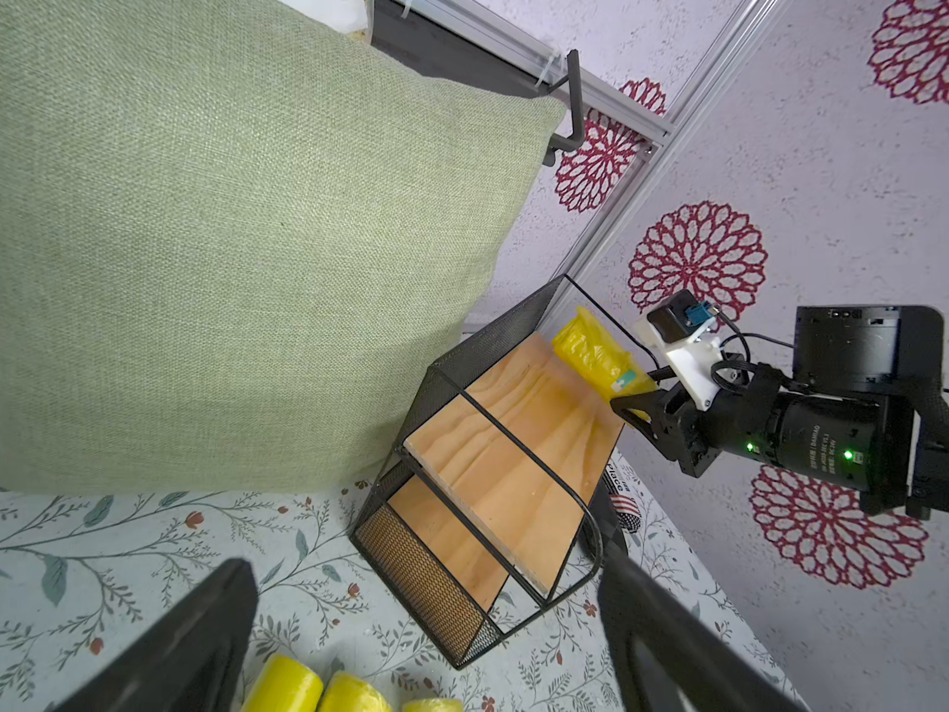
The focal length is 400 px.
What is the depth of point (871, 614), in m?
0.52
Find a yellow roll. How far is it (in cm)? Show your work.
Position in the image: (289, 688)
Endpoints: (255, 683), (322, 683)
Size in pixels = 322 - 255 = 67 px
Physical size ≈ 4.9 cm
Distance = focal length × physical size / size in pixels = 400 × 4.9 / 67 = 29.3 cm
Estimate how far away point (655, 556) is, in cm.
59.0
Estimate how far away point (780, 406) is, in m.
0.31
